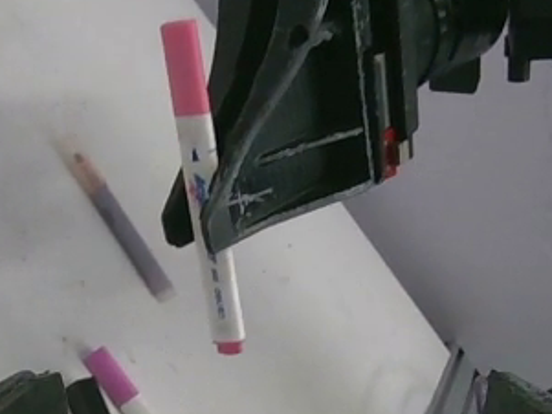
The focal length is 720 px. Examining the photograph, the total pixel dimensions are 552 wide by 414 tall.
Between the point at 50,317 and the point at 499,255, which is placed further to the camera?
the point at 499,255

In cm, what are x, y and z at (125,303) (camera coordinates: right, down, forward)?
(-8.5, 5.5, 40.3)

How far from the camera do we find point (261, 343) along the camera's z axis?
0.48 metres

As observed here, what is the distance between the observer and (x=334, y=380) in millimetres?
527

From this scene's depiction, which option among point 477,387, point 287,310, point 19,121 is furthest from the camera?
point 477,387

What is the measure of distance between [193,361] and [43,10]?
0.28 meters

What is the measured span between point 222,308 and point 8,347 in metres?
0.12

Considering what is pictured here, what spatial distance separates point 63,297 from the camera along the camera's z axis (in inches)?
14.58

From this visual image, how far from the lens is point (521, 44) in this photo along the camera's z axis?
13.12 inches

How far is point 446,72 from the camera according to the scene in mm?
354

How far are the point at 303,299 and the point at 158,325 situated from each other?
0.17 m

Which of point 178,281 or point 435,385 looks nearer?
point 178,281

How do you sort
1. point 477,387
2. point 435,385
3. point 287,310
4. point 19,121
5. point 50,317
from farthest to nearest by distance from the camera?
point 477,387 > point 435,385 > point 287,310 > point 19,121 > point 50,317

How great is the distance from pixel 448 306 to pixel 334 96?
541mm

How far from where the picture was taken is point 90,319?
1.230 feet

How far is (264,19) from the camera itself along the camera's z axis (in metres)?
0.28

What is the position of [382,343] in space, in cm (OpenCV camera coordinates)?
(9.3, 12.0, 62.4)

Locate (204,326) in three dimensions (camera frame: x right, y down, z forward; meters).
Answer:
(-0.045, 0.076, 0.445)

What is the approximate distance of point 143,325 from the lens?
40.4cm

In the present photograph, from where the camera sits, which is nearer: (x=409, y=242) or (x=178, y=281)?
(x=178, y=281)

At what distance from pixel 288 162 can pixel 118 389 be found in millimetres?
157

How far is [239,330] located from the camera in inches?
10.63

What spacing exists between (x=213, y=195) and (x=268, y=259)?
0.32 metres
